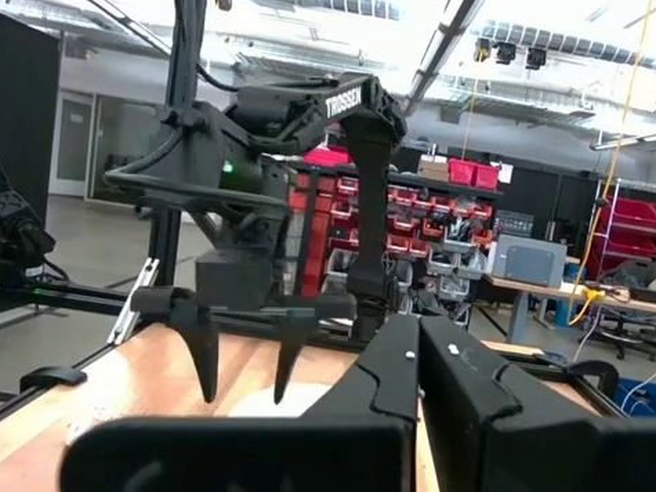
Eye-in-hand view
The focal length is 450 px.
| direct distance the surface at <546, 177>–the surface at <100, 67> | 4.708 meters. |
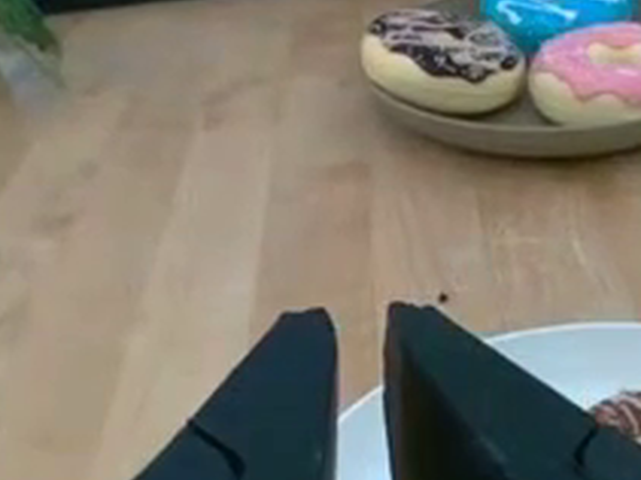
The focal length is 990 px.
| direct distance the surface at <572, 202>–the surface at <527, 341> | 0.118 meters. |
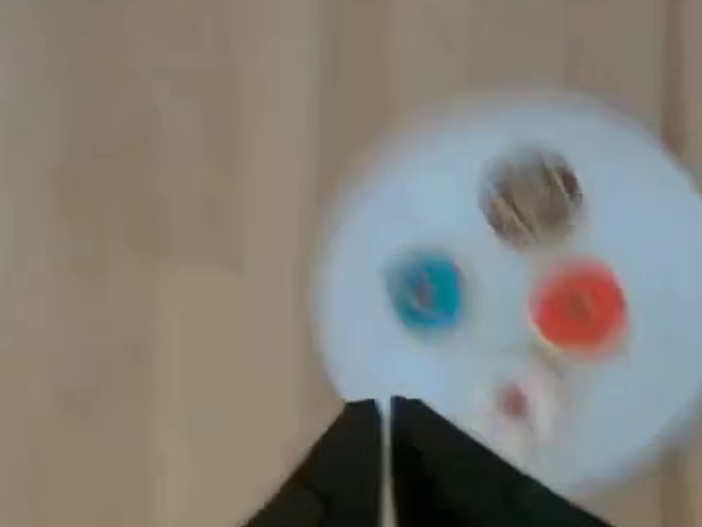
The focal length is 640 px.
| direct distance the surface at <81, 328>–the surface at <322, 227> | 0.175 meters. |
